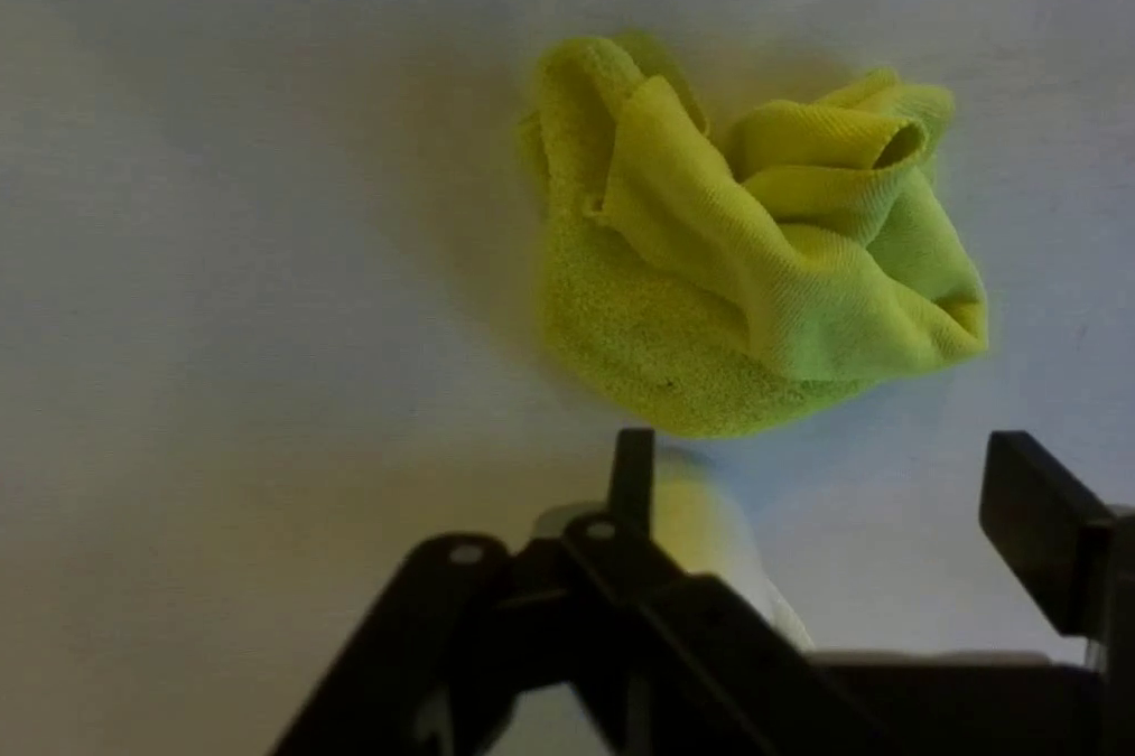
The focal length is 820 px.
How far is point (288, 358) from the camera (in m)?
0.38
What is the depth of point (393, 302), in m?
0.37
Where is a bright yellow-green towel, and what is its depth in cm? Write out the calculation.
Position in the image: (761, 283)
Edge pixels: (545, 248), (941, 207)
Apparent size = √((941 - 545)² + (248 - 207)²) = 398 px
Actual size ≈ 14.3 cm
Distance = focal length × actual size / apparent size = 820 × 14.3 / 398 = 29.5 cm
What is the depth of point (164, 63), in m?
0.33
